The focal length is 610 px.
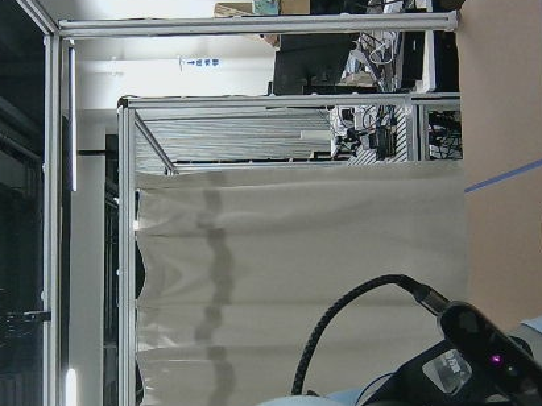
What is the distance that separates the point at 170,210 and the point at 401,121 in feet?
2.702

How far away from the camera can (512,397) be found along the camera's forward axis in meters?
0.355

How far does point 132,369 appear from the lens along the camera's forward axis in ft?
6.222

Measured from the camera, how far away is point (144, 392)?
189.9 cm

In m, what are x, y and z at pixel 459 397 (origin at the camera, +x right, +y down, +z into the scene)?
(0.112, 0.116, 0.367)

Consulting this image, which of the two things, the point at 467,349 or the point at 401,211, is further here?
the point at 401,211

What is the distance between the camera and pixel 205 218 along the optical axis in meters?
1.948

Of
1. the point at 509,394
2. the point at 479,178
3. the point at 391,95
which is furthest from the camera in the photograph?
the point at 391,95

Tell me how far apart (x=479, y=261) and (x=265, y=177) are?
2.742 ft

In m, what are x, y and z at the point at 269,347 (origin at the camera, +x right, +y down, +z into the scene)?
(-0.004, 0.456, 1.911)

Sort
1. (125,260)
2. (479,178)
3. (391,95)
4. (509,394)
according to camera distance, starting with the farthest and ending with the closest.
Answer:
1. (391,95)
2. (125,260)
3. (479,178)
4. (509,394)

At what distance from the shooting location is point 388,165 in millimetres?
1966

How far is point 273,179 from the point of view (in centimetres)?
196.1

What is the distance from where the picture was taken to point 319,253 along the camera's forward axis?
1936 mm

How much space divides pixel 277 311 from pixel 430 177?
0.641 meters

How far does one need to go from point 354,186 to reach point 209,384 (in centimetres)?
77.9

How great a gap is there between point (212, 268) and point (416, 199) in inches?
26.63

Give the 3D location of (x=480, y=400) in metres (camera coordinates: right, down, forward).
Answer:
(0.124, 0.117, 0.365)

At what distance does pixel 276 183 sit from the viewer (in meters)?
1.962

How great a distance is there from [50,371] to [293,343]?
825 millimetres

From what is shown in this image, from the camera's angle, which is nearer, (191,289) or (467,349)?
(467,349)

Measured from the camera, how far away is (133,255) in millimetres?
1946
